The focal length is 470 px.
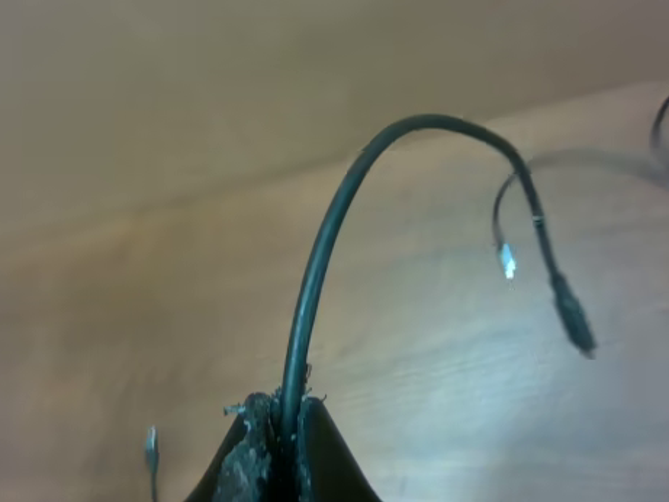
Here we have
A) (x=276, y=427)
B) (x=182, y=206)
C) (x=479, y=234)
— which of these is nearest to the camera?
(x=276, y=427)

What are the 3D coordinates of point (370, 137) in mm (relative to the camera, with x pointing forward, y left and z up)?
(610, -45, 146)

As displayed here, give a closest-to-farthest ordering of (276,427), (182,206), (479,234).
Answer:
(276,427)
(479,234)
(182,206)

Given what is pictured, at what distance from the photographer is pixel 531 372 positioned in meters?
0.47

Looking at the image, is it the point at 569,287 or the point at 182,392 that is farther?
the point at 182,392

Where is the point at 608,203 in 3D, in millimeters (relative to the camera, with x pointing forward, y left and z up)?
(510, -284, 49)

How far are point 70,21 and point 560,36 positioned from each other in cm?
48.8

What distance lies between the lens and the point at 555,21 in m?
0.48

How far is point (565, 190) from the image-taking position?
52.9 cm

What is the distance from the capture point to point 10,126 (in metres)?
0.55

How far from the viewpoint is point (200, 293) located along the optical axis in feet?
2.04

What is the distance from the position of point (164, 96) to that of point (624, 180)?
1.666 feet

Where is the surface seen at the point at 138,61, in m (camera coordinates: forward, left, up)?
(0.478, 0.207, 0.200)

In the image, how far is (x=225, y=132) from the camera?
58.4 centimetres

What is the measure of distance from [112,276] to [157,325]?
0.12 meters

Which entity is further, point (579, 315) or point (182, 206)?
point (182, 206)

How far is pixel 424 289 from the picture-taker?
53.4cm

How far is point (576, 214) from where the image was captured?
1.694 ft

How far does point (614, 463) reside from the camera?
1.414ft

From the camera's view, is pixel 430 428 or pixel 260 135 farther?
pixel 260 135

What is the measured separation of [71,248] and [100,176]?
0.16 meters

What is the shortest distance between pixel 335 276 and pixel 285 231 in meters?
0.10

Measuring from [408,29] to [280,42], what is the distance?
128mm
